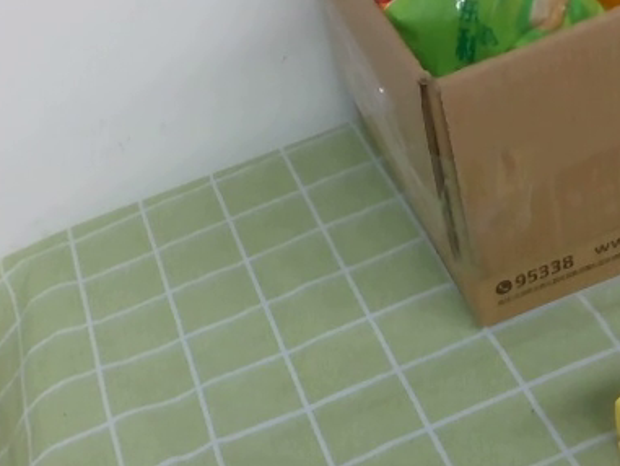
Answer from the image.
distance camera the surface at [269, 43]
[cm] About 61.7 cm from the camera.
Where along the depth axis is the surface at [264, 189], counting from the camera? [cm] 62.5 cm, roughly.
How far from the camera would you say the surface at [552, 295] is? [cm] Depth: 49.1 cm.
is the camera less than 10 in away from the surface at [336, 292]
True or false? false
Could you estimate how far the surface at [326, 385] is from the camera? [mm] Its depth is about 493 mm.
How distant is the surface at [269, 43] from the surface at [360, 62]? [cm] The distance is about 12.0 cm.
